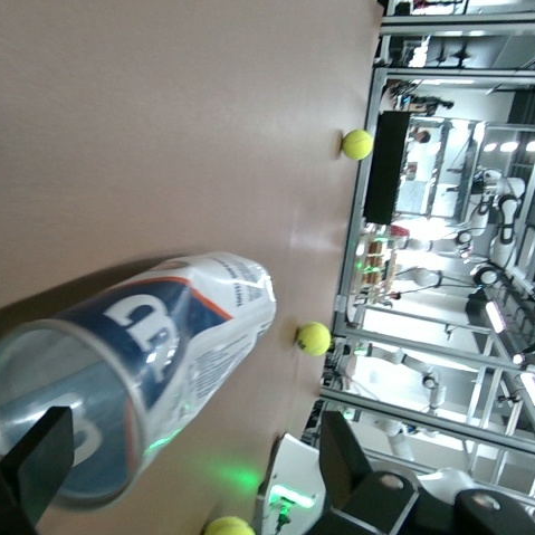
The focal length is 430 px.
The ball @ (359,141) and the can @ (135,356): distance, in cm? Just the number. 93.3
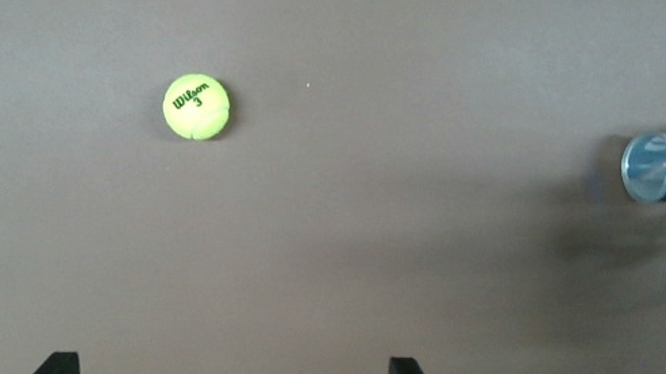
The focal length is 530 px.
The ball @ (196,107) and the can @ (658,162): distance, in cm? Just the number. 48.3
